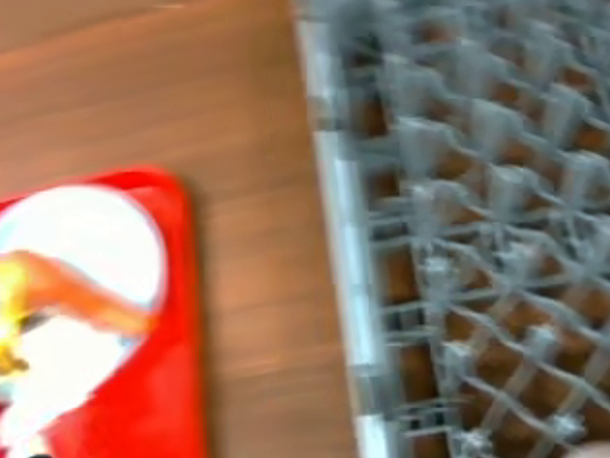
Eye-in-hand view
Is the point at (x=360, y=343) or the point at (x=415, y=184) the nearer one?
The closer one is the point at (x=360, y=343).
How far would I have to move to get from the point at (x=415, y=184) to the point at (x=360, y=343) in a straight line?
approx 169 millimetres
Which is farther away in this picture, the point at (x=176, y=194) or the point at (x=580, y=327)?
The point at (x=176, y=194).
